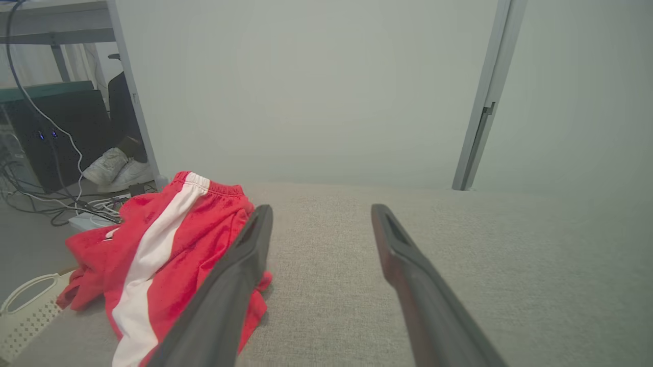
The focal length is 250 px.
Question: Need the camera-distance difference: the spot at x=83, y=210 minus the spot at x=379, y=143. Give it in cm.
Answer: 31.8

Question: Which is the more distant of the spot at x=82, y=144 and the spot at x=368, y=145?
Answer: spot at x=82, y=144

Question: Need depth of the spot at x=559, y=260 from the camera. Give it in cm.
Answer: 29.4

